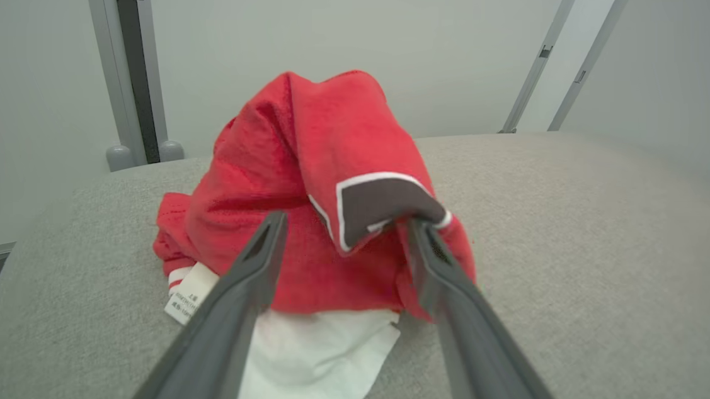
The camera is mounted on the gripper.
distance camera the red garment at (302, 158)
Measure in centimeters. approx. 13.0 centimetres
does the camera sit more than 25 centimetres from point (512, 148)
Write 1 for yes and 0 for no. 1
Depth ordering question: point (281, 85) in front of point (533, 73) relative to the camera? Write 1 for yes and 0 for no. 1
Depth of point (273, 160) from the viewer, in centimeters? approx. 14.6 centimetres
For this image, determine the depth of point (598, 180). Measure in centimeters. approx. 39.8 centimetres
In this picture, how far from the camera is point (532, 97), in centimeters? approx. 103.4 centimetres
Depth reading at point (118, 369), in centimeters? approx. 14.0 centimetres
